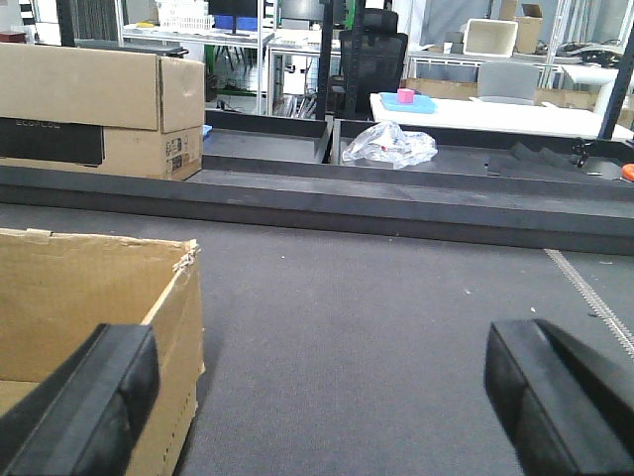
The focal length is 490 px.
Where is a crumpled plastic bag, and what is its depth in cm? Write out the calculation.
Position in the image: (391, 146)
Edge pixels: (352, 140), (437, 150)
Size in the image = sqrt((437 - 352)**2 + (150 - 140)**2) = 86 px
Real size ~ 28.2 cm
Distance = focal length * real size / size in the image = 490 * 28.2 / 86 = 160.7 cm
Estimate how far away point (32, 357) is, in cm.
51.8
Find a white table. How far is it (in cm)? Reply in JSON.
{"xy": [515, 113], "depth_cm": 231.8}
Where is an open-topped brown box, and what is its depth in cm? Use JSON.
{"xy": [100, 288], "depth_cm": 48.2}
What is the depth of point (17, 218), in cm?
91.6
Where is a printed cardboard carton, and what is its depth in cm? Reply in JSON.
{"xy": [100, 110], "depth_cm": 89.4}
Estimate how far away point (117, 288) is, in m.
0.480
